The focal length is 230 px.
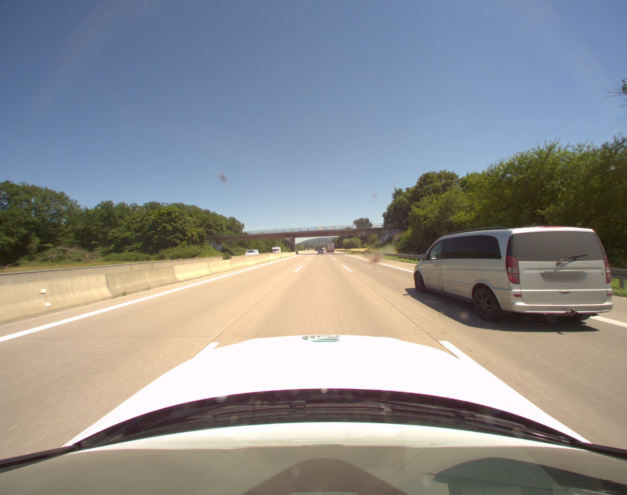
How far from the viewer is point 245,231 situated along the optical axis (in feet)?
228

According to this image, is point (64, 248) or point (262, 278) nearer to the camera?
point (262, 278)

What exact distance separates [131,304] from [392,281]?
9.39m

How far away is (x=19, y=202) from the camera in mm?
58283

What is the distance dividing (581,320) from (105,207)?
97.6 m

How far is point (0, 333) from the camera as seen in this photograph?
452 cm

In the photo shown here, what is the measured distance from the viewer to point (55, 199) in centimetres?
6357

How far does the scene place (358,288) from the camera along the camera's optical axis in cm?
882

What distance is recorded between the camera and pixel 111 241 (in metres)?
76.5

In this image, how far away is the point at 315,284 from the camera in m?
10.1

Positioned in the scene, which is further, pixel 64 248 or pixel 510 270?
pixel 64 248

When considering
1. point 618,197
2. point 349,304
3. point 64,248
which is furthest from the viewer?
point 64,248

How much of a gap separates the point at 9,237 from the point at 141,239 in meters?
24.0

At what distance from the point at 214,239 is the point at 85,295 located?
70.0 meters

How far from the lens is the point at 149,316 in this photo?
5575 mm

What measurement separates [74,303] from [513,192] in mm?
24880

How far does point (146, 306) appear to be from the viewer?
21.3ft

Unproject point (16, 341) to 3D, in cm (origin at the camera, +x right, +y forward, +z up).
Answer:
(-522, 406, -164)

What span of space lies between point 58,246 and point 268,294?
92.4 meters

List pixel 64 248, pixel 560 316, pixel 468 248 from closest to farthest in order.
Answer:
pixel 560 316 → pixel 468 248 → pixel 64 248

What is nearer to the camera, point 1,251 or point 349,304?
point 349,304

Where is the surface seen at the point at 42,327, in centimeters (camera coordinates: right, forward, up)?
(-570, 486, -166)

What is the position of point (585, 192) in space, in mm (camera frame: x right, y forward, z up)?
(13724, 12007, 2696)
